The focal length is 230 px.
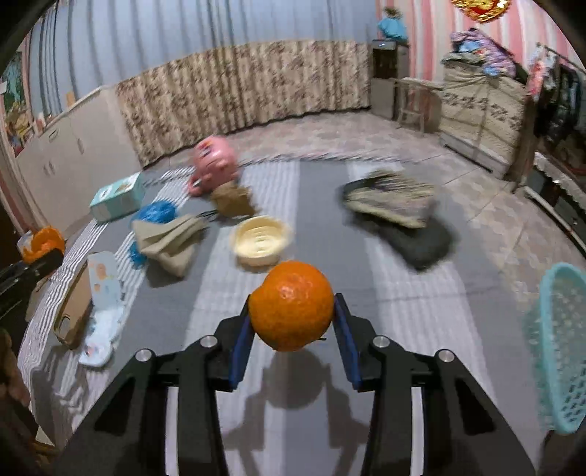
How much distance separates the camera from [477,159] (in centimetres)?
134.1

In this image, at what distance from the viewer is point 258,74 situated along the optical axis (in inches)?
70.80

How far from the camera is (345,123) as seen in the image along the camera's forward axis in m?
2.08

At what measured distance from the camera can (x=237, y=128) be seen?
2.10m

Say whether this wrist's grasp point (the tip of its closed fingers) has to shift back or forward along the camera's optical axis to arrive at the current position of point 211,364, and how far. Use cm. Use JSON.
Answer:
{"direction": "back", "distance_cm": 6.3}

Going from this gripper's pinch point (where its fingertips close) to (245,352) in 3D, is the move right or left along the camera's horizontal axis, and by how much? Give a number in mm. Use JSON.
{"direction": "left", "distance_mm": 21}

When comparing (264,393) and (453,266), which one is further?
(453,266)

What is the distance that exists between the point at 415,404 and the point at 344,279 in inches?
5.26

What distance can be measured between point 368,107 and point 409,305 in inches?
122.70

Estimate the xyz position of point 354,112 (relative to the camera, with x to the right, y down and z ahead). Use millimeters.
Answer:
(762, -1588, 2415)

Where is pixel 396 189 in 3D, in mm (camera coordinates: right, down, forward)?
(132, -65, 261)

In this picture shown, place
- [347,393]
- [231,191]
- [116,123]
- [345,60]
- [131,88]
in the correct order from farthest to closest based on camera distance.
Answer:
[345,60] → [131,88] → [116,123] → [231,191] → [347,393]

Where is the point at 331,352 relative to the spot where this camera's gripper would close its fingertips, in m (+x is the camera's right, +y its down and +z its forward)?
(0.029, 0.051, 0.031)

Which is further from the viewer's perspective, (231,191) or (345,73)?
(345,73)

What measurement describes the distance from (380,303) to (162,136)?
2.31 m

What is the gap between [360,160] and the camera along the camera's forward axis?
372 millimetres

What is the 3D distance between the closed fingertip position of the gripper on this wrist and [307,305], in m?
0.03

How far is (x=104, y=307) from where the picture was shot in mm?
197

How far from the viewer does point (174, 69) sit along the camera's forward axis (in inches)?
54.46

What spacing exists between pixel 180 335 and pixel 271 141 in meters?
1.90

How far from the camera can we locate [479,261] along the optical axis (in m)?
0.20

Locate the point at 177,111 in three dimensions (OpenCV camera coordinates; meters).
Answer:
(-1.093, -1.221, 1.666)

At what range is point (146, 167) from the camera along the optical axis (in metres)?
1.83

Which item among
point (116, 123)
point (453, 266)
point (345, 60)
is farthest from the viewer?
point (345, 60)

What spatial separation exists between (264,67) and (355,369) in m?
2.49

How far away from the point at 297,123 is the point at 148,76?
1610 mm
